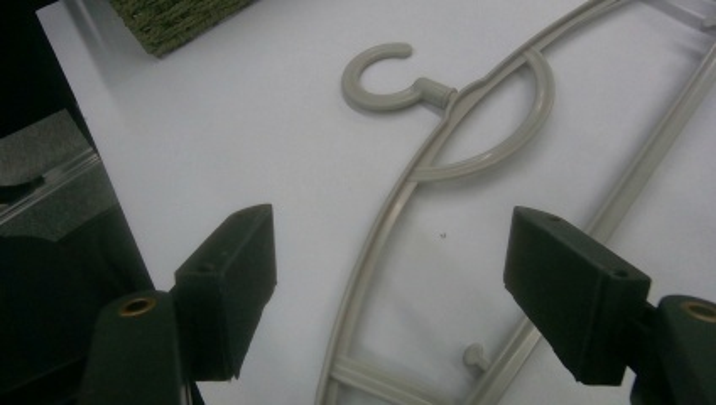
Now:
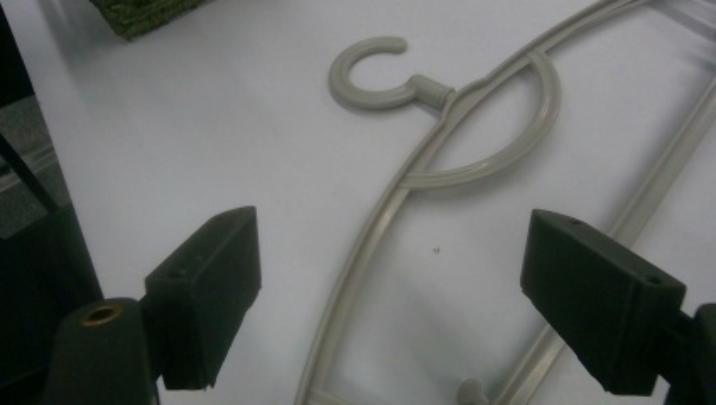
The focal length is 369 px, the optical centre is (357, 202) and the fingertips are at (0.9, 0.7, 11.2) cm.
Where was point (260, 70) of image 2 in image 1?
[279, 79]
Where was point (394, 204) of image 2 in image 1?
[404, 195]
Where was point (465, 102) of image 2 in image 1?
[466, 101]
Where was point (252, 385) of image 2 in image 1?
[284, 355]
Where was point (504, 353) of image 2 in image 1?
[503, 322]
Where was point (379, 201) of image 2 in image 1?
[390, 194]
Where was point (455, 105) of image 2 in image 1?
[456, 104]
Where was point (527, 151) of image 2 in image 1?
[524, 142]
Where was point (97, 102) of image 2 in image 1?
[135, 115]
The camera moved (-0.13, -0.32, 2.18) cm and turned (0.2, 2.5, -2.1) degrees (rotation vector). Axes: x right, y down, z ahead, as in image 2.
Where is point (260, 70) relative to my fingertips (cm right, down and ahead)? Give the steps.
In image 1: (279, 79)
Lens distortion: small
With the camera's turn undone = (279, 79) rotated by (-0.2, -2.5, 2.1) degrees = (267, 76)
Disparity in x = 267 - 260 = 7 px, too small to triangulate
Estimated depth ≈ 24.5 cm
Right of the camera = (x - centre x) · depth / focal length = (260 - 357) · 24.5 / 369 = -6.4 cm
Down from the camera = (y - centre y) · depth / focal length = (70 - 202) · 24.5 / 369 = -8.8 cm
From the fingertips = (right, down, depth) - fingertips = (-6.4, -8.8, 24.5) - (0.9, 0.7, 11.2) = (-7.3, -9.5, 13.3) cm
Between the fingers? no
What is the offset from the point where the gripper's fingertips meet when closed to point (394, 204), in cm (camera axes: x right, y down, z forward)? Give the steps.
In image 1: (404, 195)
Lens distortion: small
With the camera's turn undone = (404, 195) rotated by (-0.2, -2.5, 2.1) degrees = (388, 198)
Disparity in x = 388 - 394 = -6 px, too small to triangulate
Estimated depth ≈ 17.8 cm
Right of the camera = (x - centre x) · depth / focal length = (394 - 357) · 17.8 / 369 = 1.8 cm
Down from the camera = (y - centre y) · depth / focal length = (204 - 202) · 17.8 / 369 = 0.1 cm
From the fingertips = (right, down, depth) - fingertips = (1.8, 0.1, 17.8) - (0.9, 0.7, 11.2) = (0.9, -0.6, 6.6) cm
Between the fingers? no
